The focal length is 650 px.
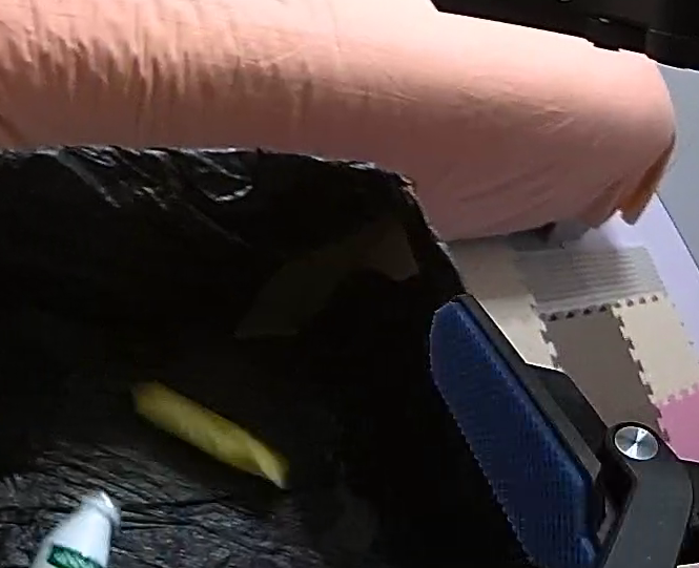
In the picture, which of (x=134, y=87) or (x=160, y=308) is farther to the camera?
(x=134, y=87)

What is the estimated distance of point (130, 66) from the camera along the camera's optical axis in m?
0.739

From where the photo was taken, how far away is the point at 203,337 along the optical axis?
54.7 centimetres

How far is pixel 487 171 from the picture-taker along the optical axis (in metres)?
1.183

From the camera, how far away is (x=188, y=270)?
1.507ft

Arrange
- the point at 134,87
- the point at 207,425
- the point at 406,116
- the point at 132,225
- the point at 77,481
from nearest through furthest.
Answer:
the point at 132,225 < the point at 77,481 < the point at 207,425 < the point at 134,87 < the point at 406,116

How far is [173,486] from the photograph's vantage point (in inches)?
19.05

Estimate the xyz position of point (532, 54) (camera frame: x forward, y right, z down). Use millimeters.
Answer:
(1124, 358, -401)

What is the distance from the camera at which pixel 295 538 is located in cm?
50.4

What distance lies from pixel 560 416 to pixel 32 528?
447 millimetres

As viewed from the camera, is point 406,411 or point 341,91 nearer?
point 406,411

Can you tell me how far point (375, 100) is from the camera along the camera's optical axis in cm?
93.7

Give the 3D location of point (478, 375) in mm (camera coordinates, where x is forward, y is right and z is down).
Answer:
(106, 22, 16)

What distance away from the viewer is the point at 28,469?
1.422 ft

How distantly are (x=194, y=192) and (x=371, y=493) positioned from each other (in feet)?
0.989

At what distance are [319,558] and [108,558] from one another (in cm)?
16.5

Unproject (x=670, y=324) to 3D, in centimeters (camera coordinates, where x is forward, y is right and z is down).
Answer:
(166.9, 91.0, 15.8)

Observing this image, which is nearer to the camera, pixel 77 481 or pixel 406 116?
pixel 77 481

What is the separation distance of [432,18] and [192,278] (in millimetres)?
765

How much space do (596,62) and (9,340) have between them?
1.213 meters

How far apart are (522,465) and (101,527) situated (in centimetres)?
41.9

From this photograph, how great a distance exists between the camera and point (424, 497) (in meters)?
0.513

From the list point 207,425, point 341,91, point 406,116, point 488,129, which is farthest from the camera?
point 488,129
